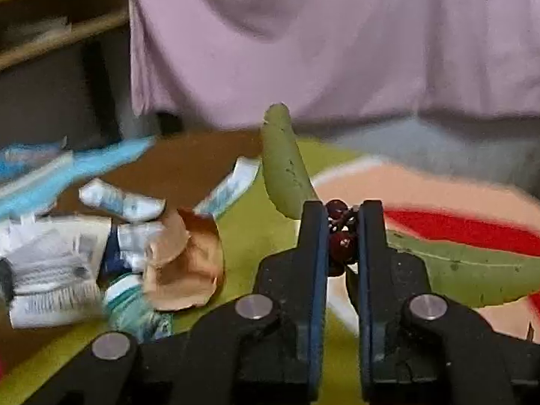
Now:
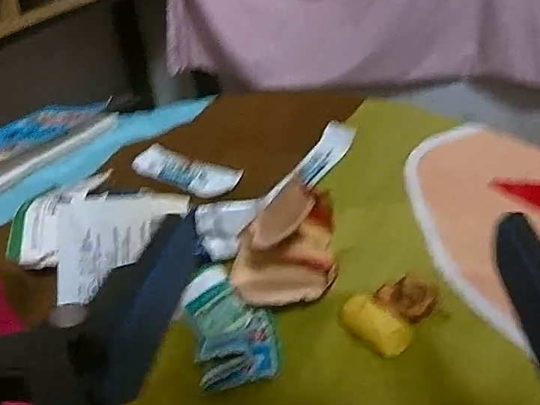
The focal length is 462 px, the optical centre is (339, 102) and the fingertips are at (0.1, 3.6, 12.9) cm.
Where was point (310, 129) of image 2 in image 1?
[228, 165]
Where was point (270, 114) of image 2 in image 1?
[199, 152]
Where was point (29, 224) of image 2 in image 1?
out of view
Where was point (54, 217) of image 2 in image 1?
[8, 236]
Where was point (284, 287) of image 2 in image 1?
[181, 294]
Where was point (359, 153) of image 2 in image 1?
[262, 184]
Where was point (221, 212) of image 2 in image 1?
[138, 232]
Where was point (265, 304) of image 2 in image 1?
[165, 306]
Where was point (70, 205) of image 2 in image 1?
[20, 225]
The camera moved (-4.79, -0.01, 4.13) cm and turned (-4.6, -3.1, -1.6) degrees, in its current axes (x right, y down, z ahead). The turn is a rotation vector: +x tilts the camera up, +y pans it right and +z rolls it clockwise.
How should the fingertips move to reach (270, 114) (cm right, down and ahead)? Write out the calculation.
Match in image 1: (199, 152)
Lens distortion: too large to triangulate
Estimated depth ~ 35.5 cm
Right of the camera = (x - centre x) * depth / focal length = (270 - 339) * 35.5 / 462 = -5.3 cm
Down from the camera = (y - centre y) * depth / focal length = (114 - 102) * 35.5 / 462 = 0.9 cm
From the fingertips = (right, down, depth) - fingertips = (-5.3, 0.9, 35.5) - (0.1, 3.6, 12.9) = (-5.4, -2.7, 22.6) cm
Between the fingers? no
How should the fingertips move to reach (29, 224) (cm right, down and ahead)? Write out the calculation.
Match in image 1: out of view, so can't triangulate
Estimated depth ~ 20.0 cm
Right of the camera ~ -16.6 cm
Down from the camera ~ 6.6 cm
From the fingertips = (right, down, depth) - fingertips = (-16.6, 6.6, 20.0) - (0.1, 3.6, 12.9) = (-16.7, 3.0, 7.1) cm
Between the fingers? no
